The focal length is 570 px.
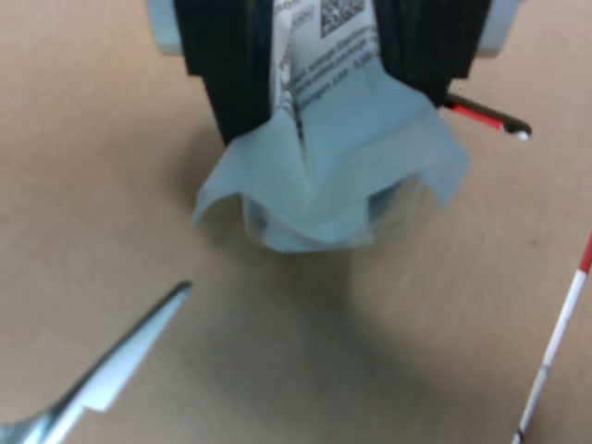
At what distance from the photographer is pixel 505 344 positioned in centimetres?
12.0

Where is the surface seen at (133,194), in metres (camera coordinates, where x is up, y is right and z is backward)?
(0.006, -0.040, -0.139)

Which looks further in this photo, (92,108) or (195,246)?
(92,108)

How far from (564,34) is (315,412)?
12.4 cm

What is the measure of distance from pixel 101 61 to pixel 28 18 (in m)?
0.030

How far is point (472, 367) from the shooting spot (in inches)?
4.63

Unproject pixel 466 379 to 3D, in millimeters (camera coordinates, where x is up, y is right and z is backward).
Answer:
(-32, 34, -116)

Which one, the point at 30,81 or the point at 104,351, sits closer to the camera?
the point at 104,351

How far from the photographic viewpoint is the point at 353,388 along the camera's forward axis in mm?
116

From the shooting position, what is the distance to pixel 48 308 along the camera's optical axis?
126mm

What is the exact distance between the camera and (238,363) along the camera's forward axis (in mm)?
119

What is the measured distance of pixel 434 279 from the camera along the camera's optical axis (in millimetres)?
127

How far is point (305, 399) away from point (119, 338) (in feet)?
0.136

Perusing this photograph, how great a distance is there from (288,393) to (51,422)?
1.86 inches

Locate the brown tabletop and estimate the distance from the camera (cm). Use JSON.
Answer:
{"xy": [112, 204], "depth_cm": 13.8}

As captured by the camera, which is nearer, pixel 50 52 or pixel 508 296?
pixel 508 296

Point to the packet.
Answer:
[333, 177]

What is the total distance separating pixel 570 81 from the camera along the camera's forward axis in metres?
0.153

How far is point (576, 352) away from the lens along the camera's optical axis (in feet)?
0.389
